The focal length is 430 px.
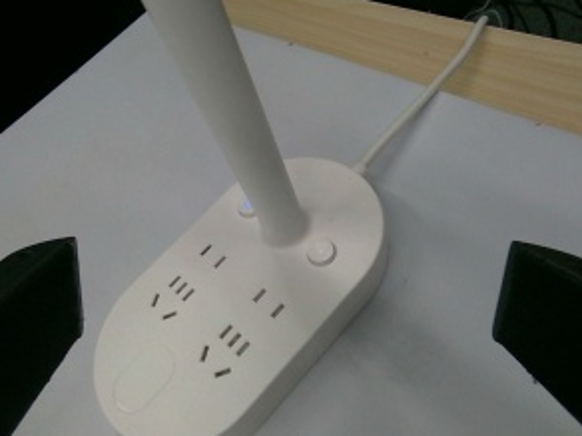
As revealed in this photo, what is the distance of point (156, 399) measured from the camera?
0.649ft

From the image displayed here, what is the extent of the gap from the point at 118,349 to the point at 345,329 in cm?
11.8

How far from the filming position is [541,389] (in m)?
0.195

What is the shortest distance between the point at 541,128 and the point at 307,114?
0.473ft

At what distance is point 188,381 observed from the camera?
199 millimetres

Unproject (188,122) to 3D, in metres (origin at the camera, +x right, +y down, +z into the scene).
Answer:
(-0.084, -0.079, 0.349)

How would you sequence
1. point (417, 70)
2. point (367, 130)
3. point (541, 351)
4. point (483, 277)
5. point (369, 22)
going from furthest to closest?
point (369, 22) > point (417, 70) > point (367, 130) > point (483, 277) > point (541, 351)

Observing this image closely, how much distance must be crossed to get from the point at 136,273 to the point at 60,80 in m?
0.356

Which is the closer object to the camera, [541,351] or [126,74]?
[541,351]

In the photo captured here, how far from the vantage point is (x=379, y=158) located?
0.283 meters

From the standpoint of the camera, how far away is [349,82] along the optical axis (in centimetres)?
32.6

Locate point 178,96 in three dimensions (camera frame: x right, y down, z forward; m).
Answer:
(-0.099, -0.107, 0.371)

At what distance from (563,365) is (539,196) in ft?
0.611

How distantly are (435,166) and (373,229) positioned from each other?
76 millimetres

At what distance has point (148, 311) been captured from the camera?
8.85 inches

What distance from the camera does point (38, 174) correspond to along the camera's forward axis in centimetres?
36.1

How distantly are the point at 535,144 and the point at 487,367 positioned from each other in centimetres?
13.4

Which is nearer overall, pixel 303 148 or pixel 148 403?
pixel 148 403

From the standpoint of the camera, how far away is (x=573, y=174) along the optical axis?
0.247 metres

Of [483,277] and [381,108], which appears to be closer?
[483,277]

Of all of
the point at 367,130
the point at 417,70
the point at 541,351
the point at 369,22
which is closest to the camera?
the point at 541,351

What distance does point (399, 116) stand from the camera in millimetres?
296

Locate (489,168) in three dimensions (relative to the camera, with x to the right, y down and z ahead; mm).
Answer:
(112, -29, 261)
